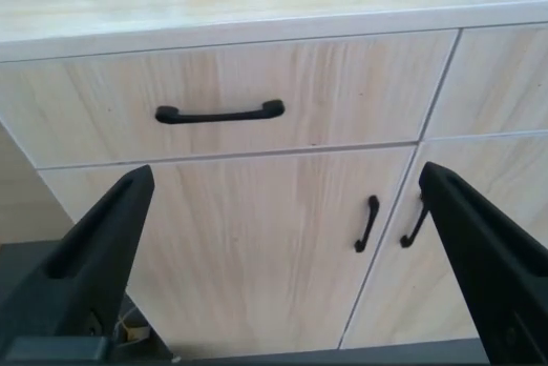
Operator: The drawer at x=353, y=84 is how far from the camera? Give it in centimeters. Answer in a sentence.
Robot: In camera coordinates, the drawer at x=353, y=84 has a depth of 36.5 cm.
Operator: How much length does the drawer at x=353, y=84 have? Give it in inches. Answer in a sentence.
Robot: Along its longest axis, the drawer at x=353, y=84 measures 18.2 in.
